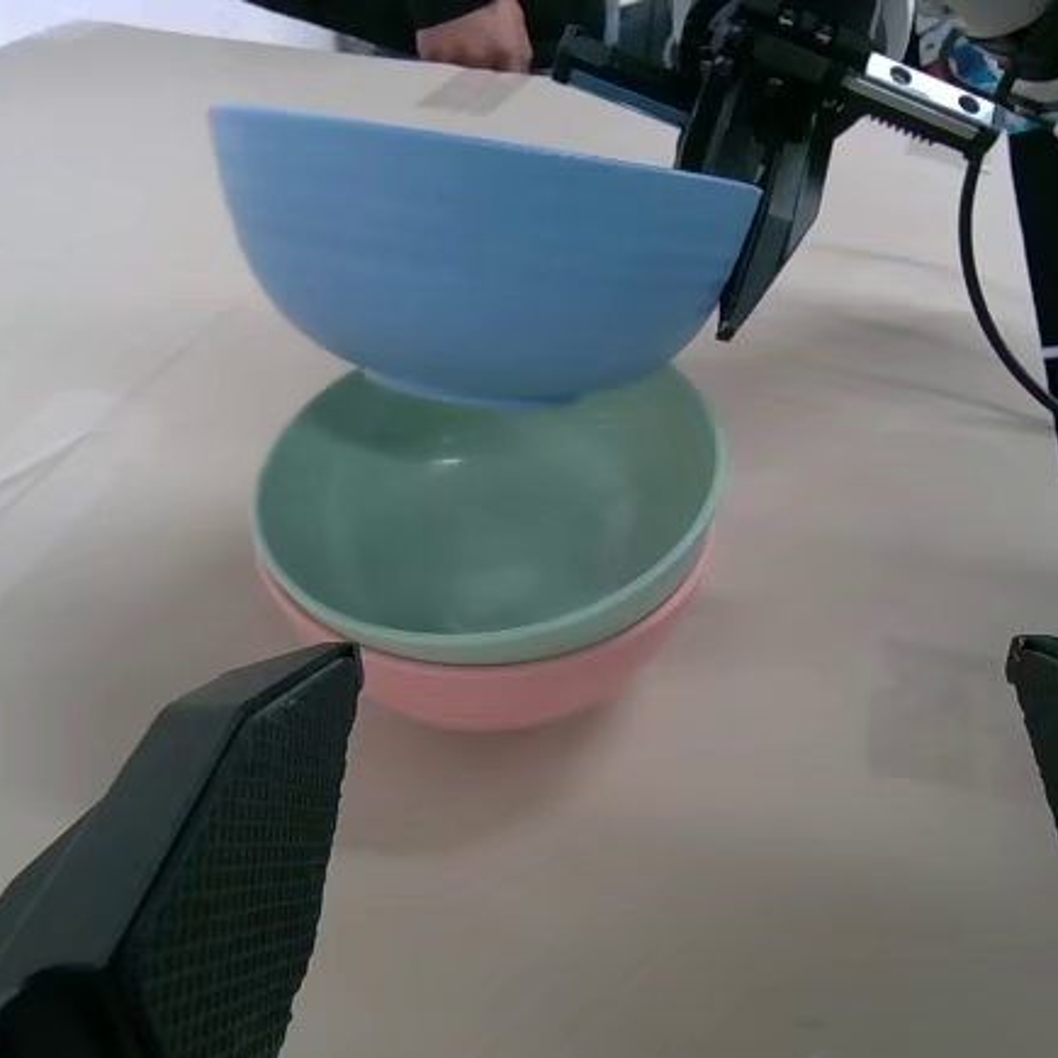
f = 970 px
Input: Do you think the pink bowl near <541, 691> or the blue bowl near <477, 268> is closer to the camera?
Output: the blue bowl
